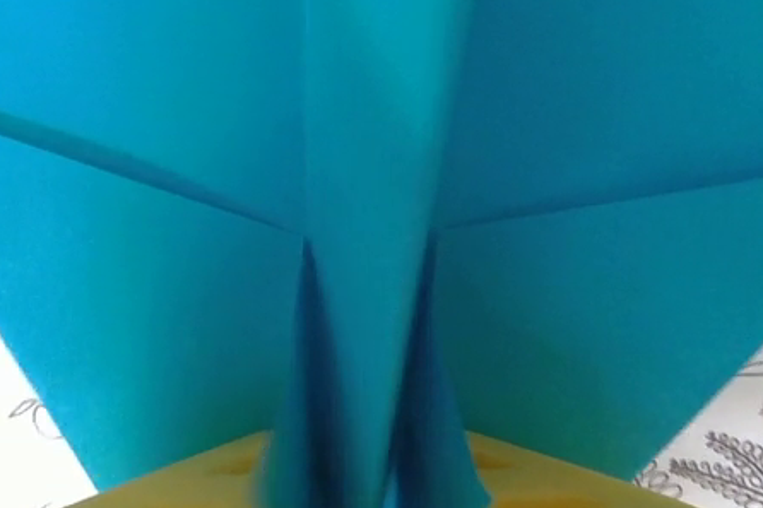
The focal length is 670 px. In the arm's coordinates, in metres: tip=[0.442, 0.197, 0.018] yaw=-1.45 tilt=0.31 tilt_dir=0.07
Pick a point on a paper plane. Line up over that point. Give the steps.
Paper plane: at (365, 50)
Going straight down, the gripper lands at: (360, 457)
Error right in the image ≈ 0.001 m
Error up in the image ≈ 0.055 m
Image right, in the arm's axes = (cos(yaw), sin(yaw)) = (cos(-1.45), sin(-1.45)) = (0.121, -0.993)
Image up, in the arm's axes = (-sin(yaw), cos(yaw)) = (0.993, 0.121)
Move = error right × image right + error up × image up = 0.001 × (0.121, -0.993) + 0.055 × (0.993, 0.121) = (0.055, 0.006) m
New position = tip + move = (0.442, 0.197) + (0.055, 0.006) = (0.497, 0.203) m
Length of the move = √(0.055² + 0.006²) = 0.055 m
Lined up to begin with (within 0.02 m)? 0.055 ≥ 0.02, so no
